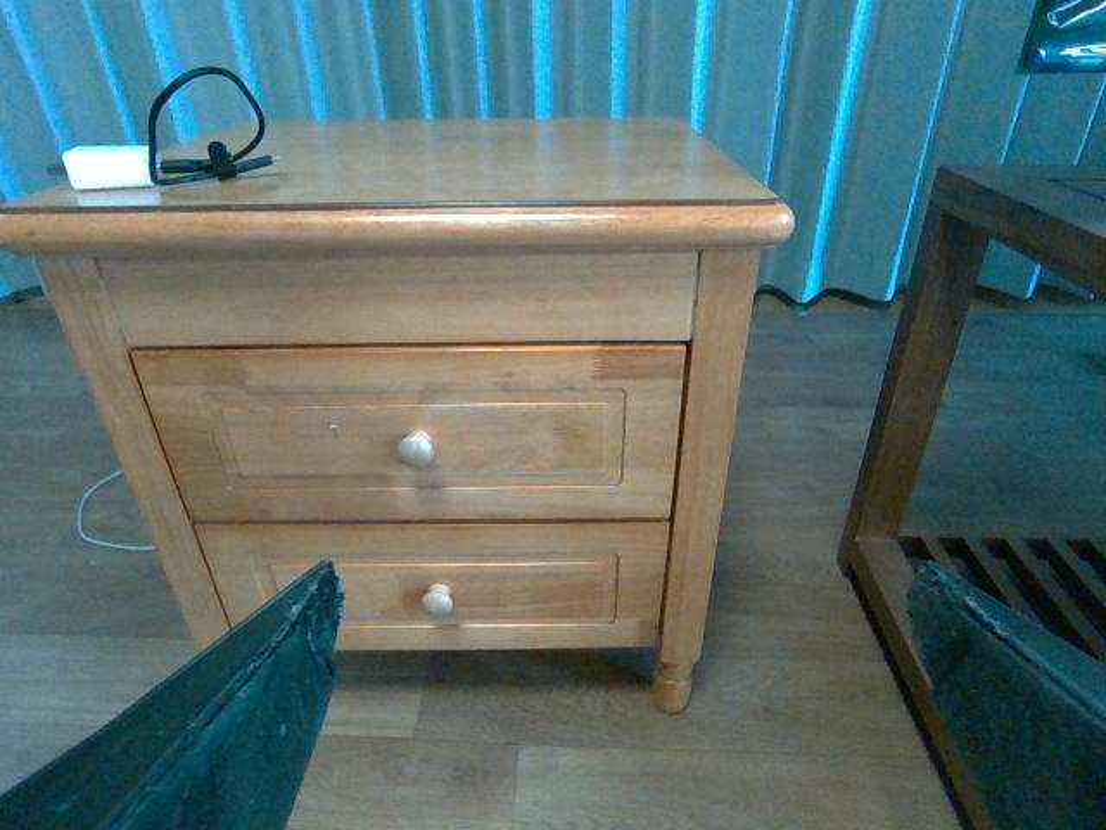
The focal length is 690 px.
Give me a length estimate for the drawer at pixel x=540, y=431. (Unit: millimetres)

About 367 millimetres, I think.

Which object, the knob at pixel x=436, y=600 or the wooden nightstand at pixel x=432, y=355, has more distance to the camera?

My answer is the knob.

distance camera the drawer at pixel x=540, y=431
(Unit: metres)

Approximately 0.487 metres.

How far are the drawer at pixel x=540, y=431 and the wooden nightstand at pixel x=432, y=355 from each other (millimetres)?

Best guess: 92 millimetres.

